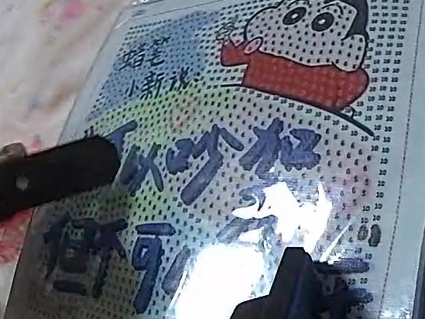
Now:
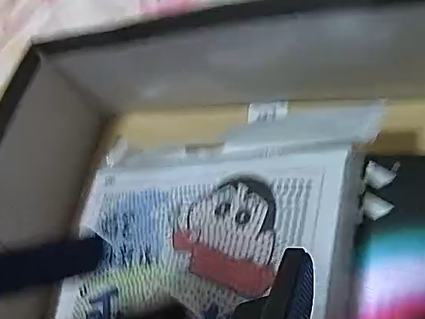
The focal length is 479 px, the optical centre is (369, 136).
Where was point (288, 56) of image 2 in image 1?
hidden
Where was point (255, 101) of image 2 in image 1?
hidden
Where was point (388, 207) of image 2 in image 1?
out of view
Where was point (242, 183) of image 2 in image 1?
moved
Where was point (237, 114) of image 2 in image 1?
hidden
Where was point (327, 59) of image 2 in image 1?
out of view
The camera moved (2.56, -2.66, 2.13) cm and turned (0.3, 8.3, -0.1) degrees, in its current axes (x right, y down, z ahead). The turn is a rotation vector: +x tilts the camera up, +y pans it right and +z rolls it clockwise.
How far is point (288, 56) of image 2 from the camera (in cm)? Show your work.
Same point in image 1: hidden, so can't triangulate
Estimated depth ≈ 22.9 cm
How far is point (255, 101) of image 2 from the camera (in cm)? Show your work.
Same point in image 1: hidden, so can't triangulate
Estimated depth ≈ 26.5 cm
